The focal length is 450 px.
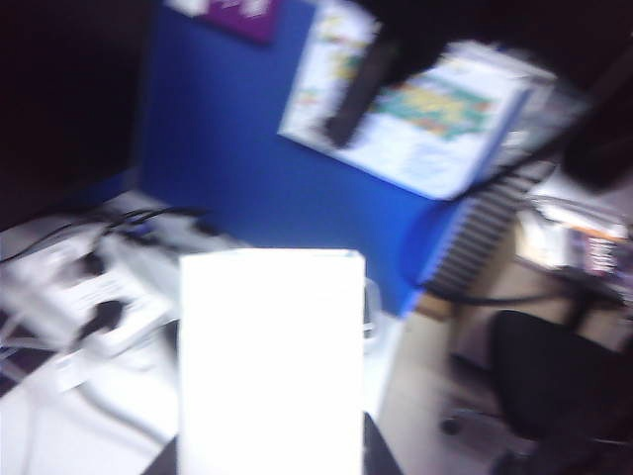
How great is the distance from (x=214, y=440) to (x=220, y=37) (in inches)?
27.67

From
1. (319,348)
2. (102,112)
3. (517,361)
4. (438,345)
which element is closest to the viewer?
(319,348)

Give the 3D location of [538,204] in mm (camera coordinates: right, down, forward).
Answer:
(770, -123, 1631)

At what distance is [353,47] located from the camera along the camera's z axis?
2.056ft

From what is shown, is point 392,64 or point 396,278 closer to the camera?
point 392,64

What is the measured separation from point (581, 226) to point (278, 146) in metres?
1.265

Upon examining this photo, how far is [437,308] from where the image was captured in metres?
2.070

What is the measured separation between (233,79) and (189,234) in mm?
285

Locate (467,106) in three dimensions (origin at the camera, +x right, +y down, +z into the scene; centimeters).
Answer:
(19.3, -18.0, 61.4)

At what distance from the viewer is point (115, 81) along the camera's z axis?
1.661ft

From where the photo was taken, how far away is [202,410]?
0.089 meters

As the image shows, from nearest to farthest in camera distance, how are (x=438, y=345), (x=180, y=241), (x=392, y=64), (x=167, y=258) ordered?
(x=392, y=64) < (x=167, y=258) < (x=180, y=241) < (x=438, y=345)

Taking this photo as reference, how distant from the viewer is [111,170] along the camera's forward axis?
577 millimetres

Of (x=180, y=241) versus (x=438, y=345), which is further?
(x=438, y=345)

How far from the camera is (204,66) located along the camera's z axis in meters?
0.717

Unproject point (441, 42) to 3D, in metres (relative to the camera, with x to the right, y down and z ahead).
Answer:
(0.033, -0.055, 0.127)

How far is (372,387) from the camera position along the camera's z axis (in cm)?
64.0

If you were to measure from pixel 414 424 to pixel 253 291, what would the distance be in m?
1.632

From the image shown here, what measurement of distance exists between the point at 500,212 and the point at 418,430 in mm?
845

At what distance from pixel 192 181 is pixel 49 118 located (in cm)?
39.0

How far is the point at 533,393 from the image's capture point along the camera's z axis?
3.710 feet

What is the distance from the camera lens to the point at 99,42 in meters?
0.456

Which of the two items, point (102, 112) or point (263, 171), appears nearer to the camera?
point (102, 112)
